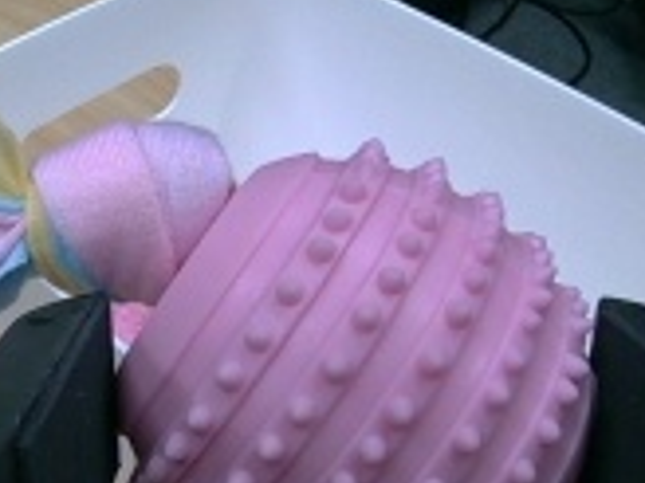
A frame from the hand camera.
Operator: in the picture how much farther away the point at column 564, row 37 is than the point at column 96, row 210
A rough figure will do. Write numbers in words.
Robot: one thousand seven hundred sixteen millimetres
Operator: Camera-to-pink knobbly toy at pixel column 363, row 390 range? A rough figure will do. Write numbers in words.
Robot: eighty-five millimetres
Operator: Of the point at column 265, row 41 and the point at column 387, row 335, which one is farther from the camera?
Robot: the point at column 265, row 41
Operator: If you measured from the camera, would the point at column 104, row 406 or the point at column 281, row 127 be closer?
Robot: the point at column 104, row 406
